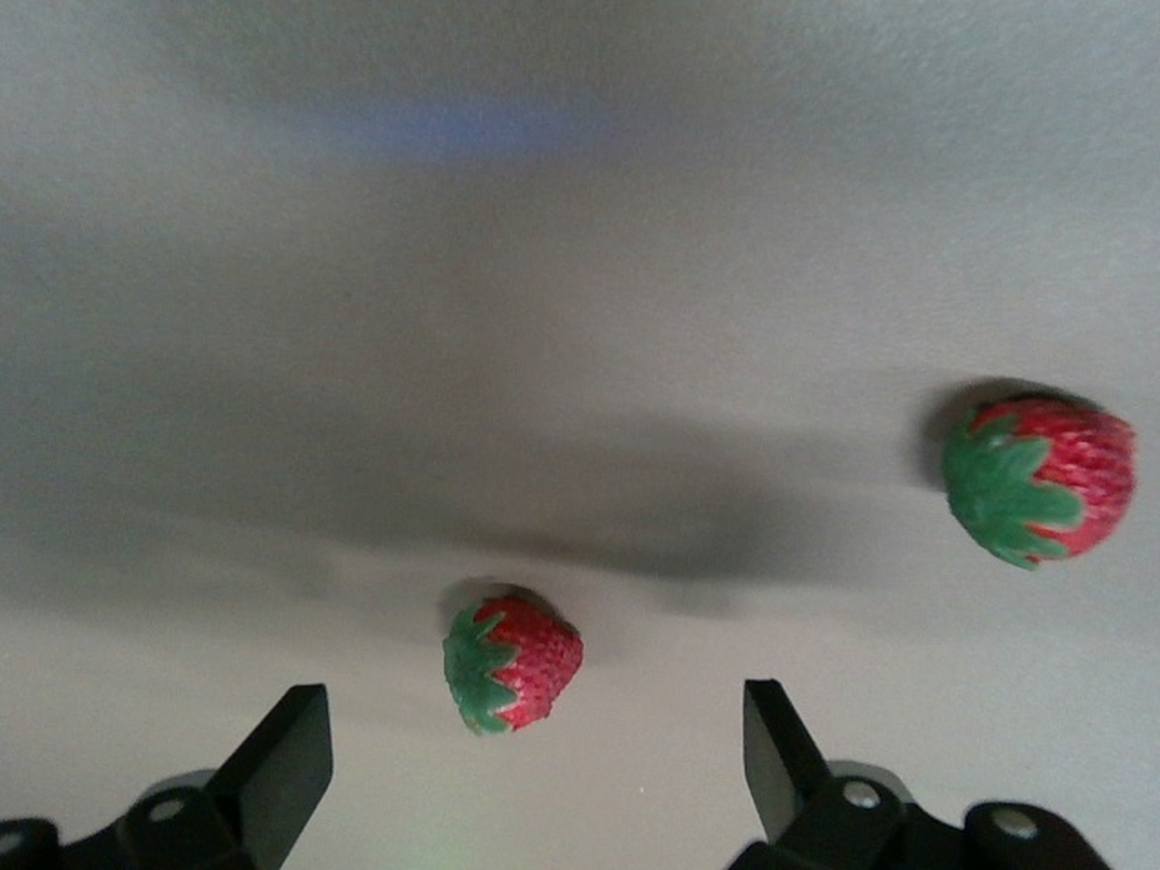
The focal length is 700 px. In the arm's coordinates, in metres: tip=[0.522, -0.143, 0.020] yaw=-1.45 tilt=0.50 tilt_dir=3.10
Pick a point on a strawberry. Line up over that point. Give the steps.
Strawberry: at (1037, 466)
Going straight down, the gripper lands at: (542, 667)
Error right in the image: about 0.092 m
Error up in the image: about 0.067 m
Image right, in the arm's axes = (cos(yaw), sin(yaw)) = (cos(-1.45), sin(-1.45)) = (0.121, -0.993)
Image up, in the arm's axes = (-sin(yaw), cos(yaw)) = (0.993, 0.121)
Move = error right * image right + error up * image up = 0.092 * (0.121, -0.993) + 0.067 * (0.993, 0.121) = (0.078, -0.083) m
Target = tip + move = (0.522, -0.143) + (0.078, -0.083) = (0.600, -0.226) m
Length of the move = sqrt(0.078^2 + (-0.083)^2) = 0.114 m
Already lined up (within 0.02 m)? 0.114 >= 0.02, so no
